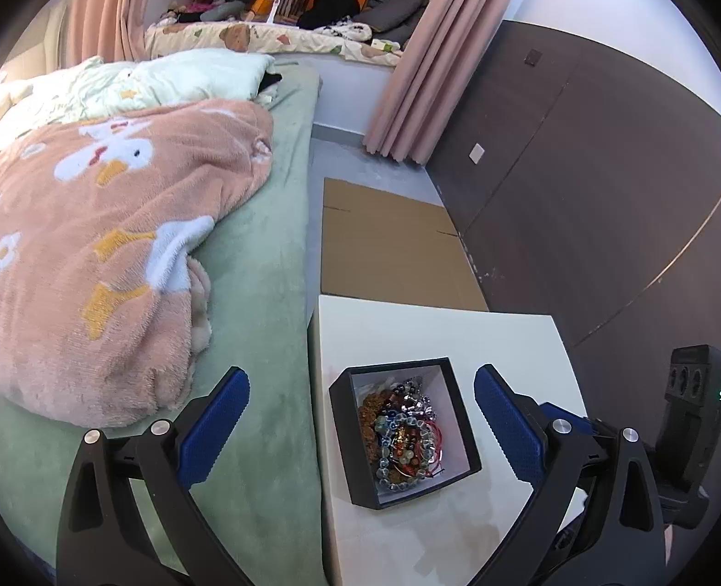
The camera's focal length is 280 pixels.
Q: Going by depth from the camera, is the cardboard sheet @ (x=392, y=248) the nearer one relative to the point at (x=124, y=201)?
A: no
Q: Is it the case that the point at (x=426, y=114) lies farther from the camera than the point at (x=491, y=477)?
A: yes
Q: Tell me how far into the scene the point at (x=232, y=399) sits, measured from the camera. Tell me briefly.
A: Looks like 0.3 ft.
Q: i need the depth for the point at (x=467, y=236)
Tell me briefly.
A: Maybe 4.2 ft.
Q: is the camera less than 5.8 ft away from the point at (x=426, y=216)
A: yes
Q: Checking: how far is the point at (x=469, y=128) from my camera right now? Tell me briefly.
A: 4.2 ft from the camera.
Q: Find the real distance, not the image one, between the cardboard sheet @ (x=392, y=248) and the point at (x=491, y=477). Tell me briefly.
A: Roughly 3.2 ft in a straight line.
